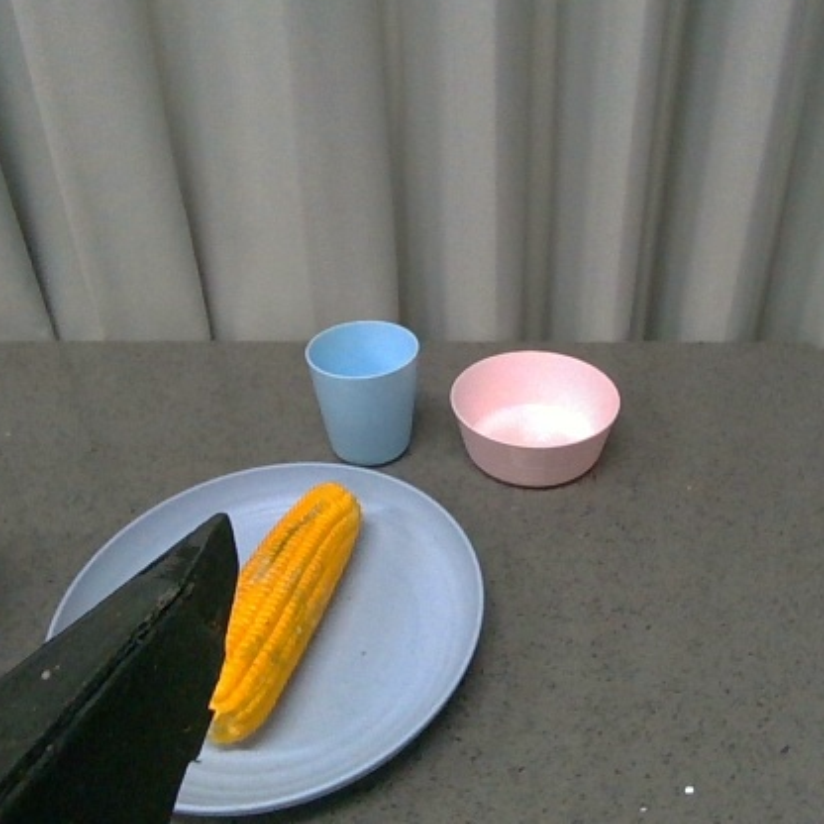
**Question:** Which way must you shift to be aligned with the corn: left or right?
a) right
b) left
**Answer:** b

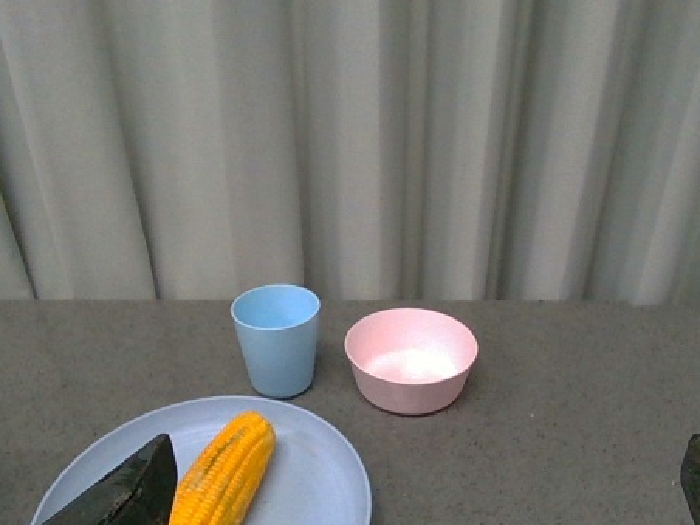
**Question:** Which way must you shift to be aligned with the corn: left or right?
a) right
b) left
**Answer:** b

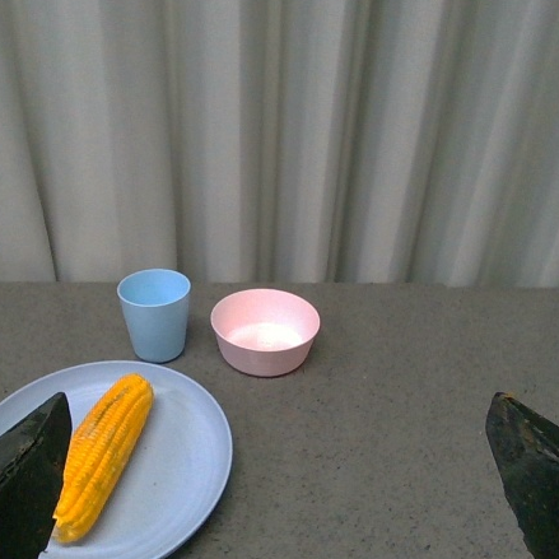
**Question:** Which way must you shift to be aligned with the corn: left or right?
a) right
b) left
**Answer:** b

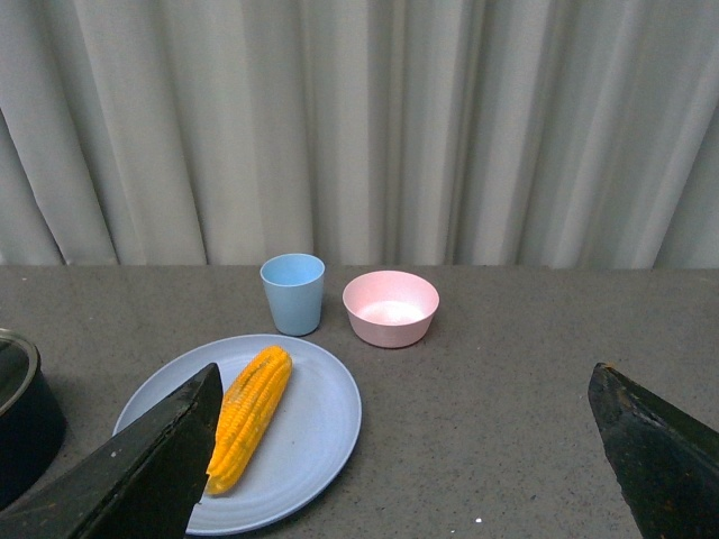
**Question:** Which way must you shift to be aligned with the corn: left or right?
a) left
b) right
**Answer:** a

